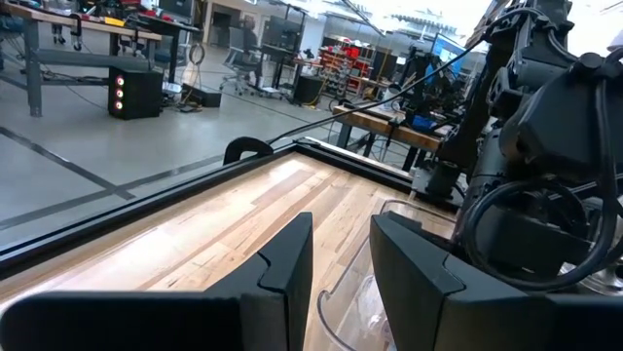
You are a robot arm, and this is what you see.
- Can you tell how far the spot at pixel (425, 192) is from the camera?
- 73.8 centimeters
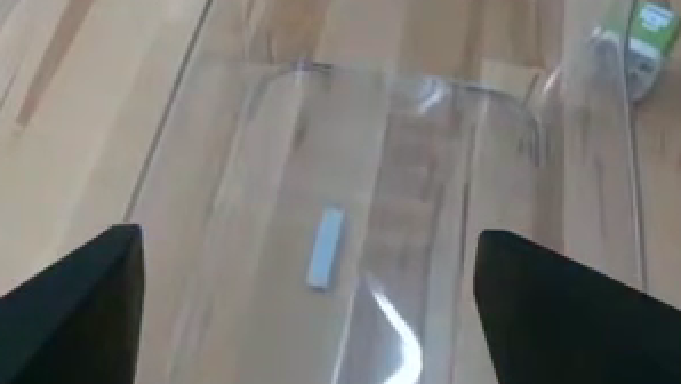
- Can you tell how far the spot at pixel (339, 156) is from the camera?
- 37.5 centimeters
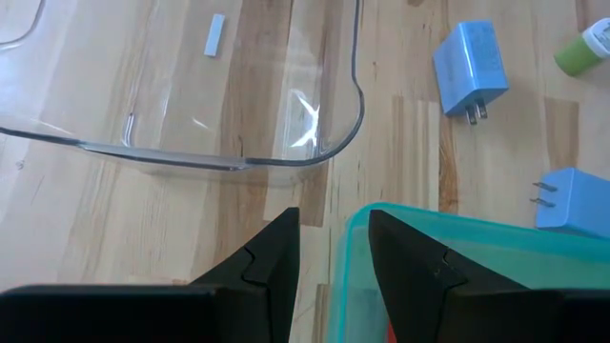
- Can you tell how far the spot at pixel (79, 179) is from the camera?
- 23.1 centimeters
